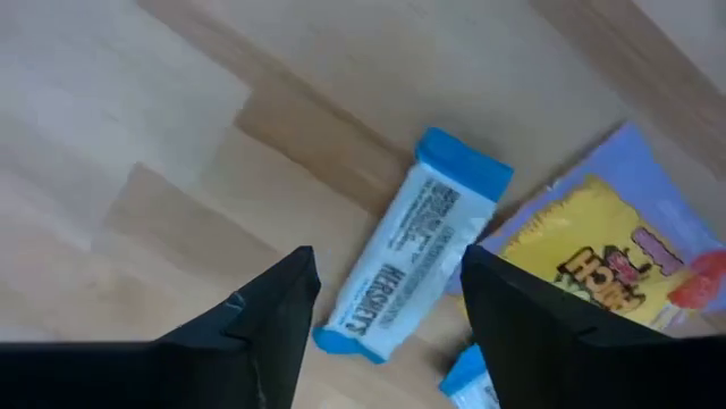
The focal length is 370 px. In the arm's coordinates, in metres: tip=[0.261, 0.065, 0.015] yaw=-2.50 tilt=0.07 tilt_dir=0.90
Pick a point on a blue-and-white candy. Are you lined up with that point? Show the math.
Blue-and-white candy: at (407, 261)
Where the gripper would land: (395, 242)
Error right in the picture ≈ 0.004 m
Error up in the picture ≈ -0.007 m
Picture right, in the arm's axes = (cos(yaw), sin(yaw)) = (cos(-2.50), sin(-2.50)) = (-0.801, -0.598)
Picture up, in the arm's axes = (-sin(yaw), cos(yaw)) = (0.598, -0.801)
Move = error right × picture right + error up × picture up = 0.004 × (-0.801, -0.598) + (-0.007) × (0.598, -0.801) = (-0.007, 0.003) m
Target = tip + move = (0.261, 0.065) + (-0.007, 0.003) = (0.254, 0.068) m
Length of the move = √((-0.007)² + 0.003²) = 0.008 m
Lined up (within 0.02 m)? 0.008 < 0.02, so yes
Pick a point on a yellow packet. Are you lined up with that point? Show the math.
Yellow packet: at (601, 250)
Where the gripper would land: (395, 242)
Error right in the picture ≈ 0.072 m
Error up in the picture ≈ -0.005 m
Picture right, in the arm's axes = (cos(yaw), sin(yaw)) = (cos(-2.50), sin(-2.50)) = (-0.801, -0.598)
Picture up, in the arm's axes = (-sin(yaw), cos(yaw)) = (0.598, -0.801)
Move = error right × picture right + error up × picture up = 0.072 × (-0.801, -0.598) + (-0.005) × (0.598, -0.801) = (-0.061, -0.039) m
Target = tip + move = (0.261, 0.065) + (-0.061, -0.039) = (0.200, 0.026) m
Length of the move = √((-0.061)² + (-0.039)²) = 0.072 m
Lined up (within 0.02 m)? 0.072 ≥ 0.02, so no
